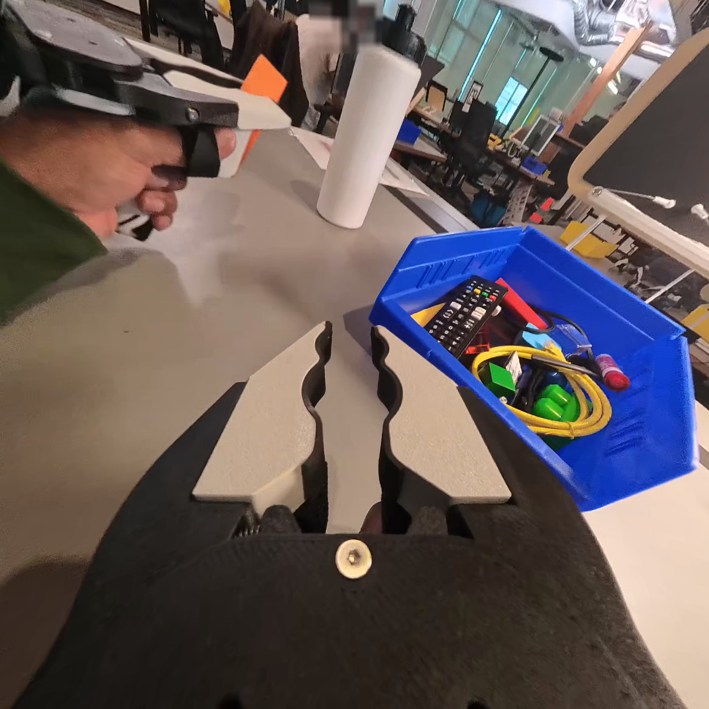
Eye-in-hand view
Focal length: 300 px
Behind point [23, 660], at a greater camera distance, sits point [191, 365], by 3.9 inches.
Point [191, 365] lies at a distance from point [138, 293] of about 3.1 inches.
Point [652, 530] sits 10.1 inches from the camera.
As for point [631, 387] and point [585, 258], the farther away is point [585, 258].
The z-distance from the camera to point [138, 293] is 9.0 inches.
